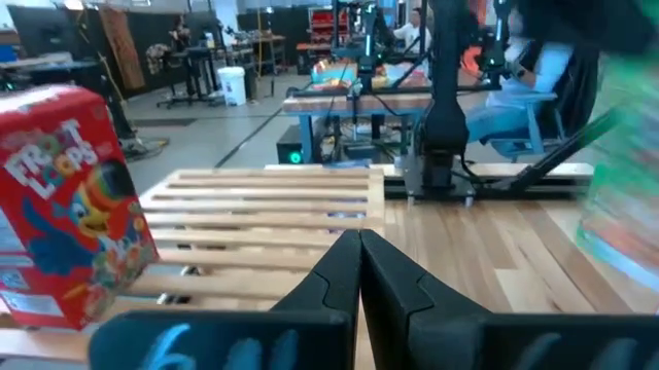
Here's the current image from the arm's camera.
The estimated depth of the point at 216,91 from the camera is 575.7 centimeters.
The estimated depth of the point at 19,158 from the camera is 15.6 centimeters.
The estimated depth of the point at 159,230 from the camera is 28.5 centimeters.
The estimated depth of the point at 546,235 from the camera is 52.5 centimeters.
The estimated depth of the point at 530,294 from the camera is 41.6 centimeters.
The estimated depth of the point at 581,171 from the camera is 69.0 centimeters.
